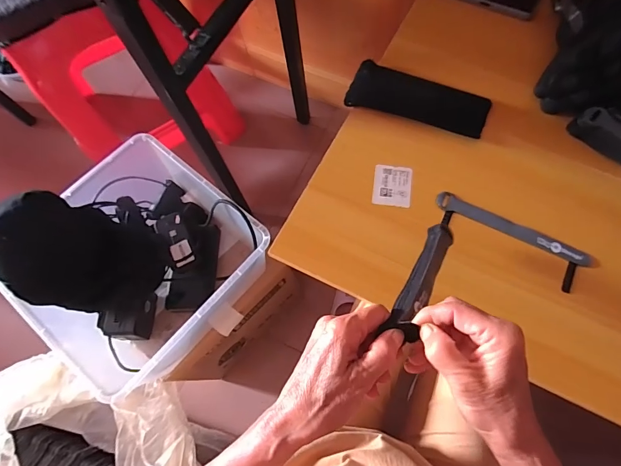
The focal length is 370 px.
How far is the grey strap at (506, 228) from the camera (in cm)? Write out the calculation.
Edge pixels: (436, 197), (593, 262)
True size: about 21.6 cm
Apparent size = sqrt((593 - 436)^2 + (262 - 197)^2) = 170 px
Distance = focal length * true size / apparent size = 370 * 21.6 / 170 = 47.0 cm
